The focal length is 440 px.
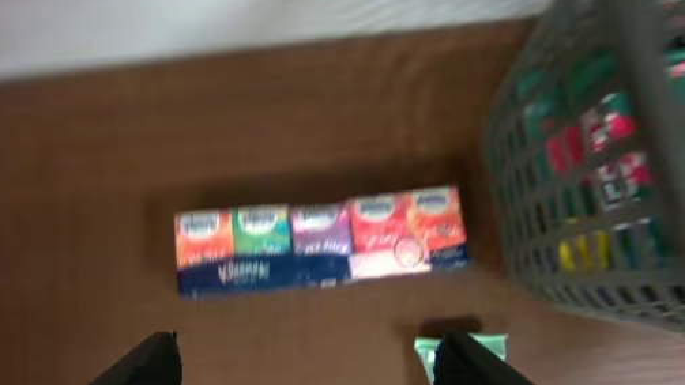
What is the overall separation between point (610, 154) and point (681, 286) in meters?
0.075

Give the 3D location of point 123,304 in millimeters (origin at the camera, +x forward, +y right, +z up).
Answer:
(421, -216, -110)

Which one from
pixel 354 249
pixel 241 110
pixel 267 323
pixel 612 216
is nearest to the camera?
pixel 612 216

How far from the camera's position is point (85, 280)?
0.423 metres

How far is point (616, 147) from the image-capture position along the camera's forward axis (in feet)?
0.810

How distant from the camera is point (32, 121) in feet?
1.510

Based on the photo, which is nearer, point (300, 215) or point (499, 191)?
point (300, 215)

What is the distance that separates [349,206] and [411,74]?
7.60 inches

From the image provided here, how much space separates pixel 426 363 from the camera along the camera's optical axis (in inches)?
16.67

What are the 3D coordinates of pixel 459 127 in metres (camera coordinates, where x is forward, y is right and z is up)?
(0.497, 0.128, 0.072)

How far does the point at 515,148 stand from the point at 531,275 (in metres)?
0.111

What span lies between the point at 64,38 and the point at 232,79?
6.74 inches

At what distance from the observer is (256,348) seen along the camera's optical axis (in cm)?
42.1

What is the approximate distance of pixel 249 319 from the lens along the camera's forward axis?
42.8 centimetres

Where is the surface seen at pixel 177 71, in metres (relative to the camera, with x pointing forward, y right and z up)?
(0.488, -0.186, 0.136)

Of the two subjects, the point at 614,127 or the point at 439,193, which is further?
the point at 439,193

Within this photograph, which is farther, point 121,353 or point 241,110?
point 241,110

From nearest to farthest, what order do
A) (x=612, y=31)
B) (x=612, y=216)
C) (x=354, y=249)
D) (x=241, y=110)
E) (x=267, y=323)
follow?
1. (x=612, y=31)
2. (x=612, y=216)
3. (x=354, y=249)
4. (x=267, y=323)
5. (x=241, y=110)

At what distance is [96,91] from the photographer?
1.557 feet

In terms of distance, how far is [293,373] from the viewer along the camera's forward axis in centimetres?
41.8

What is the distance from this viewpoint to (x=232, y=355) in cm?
41.8

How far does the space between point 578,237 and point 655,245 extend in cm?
6.8

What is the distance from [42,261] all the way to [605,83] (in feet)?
1.627
